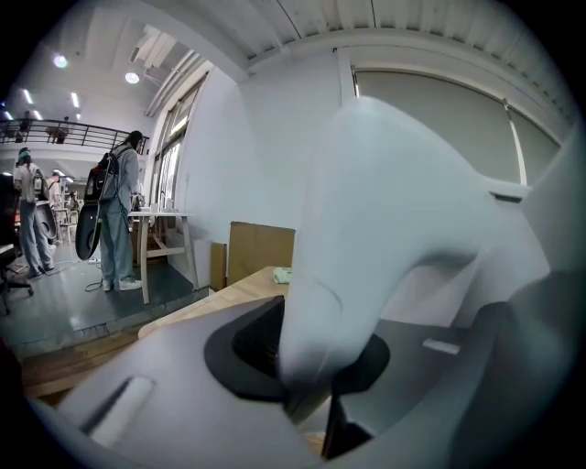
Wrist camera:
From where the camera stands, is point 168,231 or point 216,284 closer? point 216,284
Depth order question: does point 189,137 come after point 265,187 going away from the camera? yes
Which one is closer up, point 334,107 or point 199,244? point 334,107
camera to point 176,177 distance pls roughly 7.3 feet
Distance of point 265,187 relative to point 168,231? roughly 5.3 feet
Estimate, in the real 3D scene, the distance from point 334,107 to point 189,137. roughly 6.9 feet
